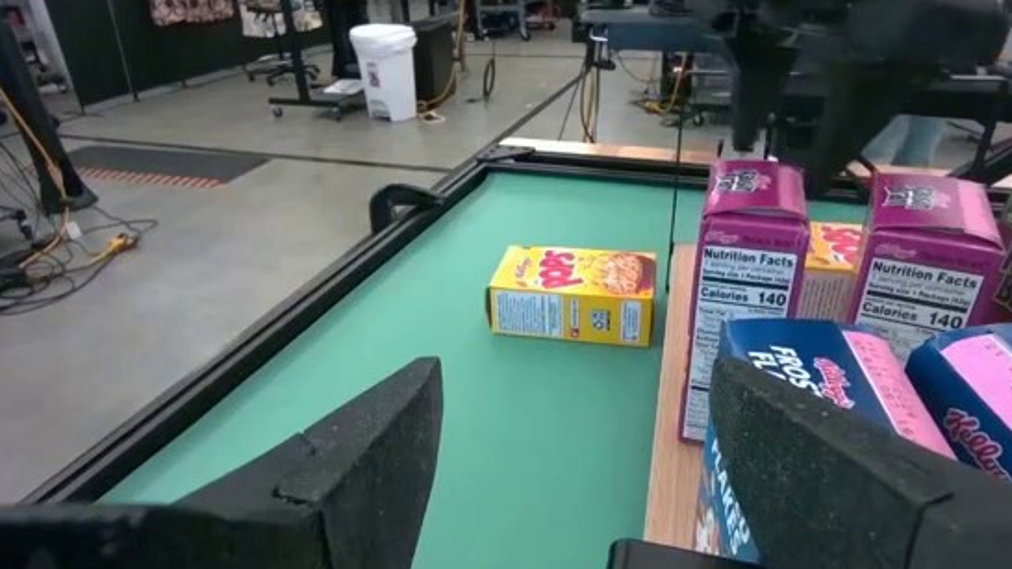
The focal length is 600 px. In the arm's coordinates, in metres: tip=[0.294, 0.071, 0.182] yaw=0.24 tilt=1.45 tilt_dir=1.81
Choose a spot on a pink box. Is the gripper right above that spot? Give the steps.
Pink box: at (933, 251)
Going straight down, the gripper lands: below the picture
Offset right in the picture ~ 0.133 m
Offset up in the picture ~ 0.102 m
Picture right, in the arm's axes = (cos(yaw), sin(yaw)) = (cos(0.24), sin(0.24)) = (0.971, 0.238)
Picture up, in the arm's axes = (-sin(yaw), cos(yaw)) = (-0.238, 0.971)
Move = offset right * picture right + offset up * picture up = 0.133 * (0.971, 0.238) + 0.102 * (-0.238, 0.971) = (0.105, 0.131) m
New position = tip + move = (0.294, 0.071) + (0.105, 0.131) = (0.399, 0.202) m
Length of the move = sqrt(0.105**2 + 0.131**2) = 0.168 m
Lined up (within 0.02 m)? 0.168 >= 0.02, so no
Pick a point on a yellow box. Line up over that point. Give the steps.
Yellow box: at (566, 293)
Going straight down, the gripper lands: below the picture
Offset right in the picture ~ 0.015 m
Offset up in the picture ~ 0.289 m
Picture right, in the arm's axes = (cos(yaw), sin(yaw)) = (cos(0.24), sin(0.24)) = (0.971, 0.238)
Picture up, in the arm's axes = (-sin(yaw), cos(yaw)) = (-0.238, 0.971)
Move = offset right * picture right + offset up * picture up = 0.015 * (0.971, 0.238) + 0.289 * (-0.238, 0.971) = (-0.054, 0.284) m
New position = tip + move = (0.294, 0.071) + (-0.054, 0.284) = (0.240, 0.355) m
Length of the move = sqrt((-0.054)**2 + 0.284**2) = 0.289 m
Lined up to begin with (within 0.02 m)? 0.289 >= 0.02, so no
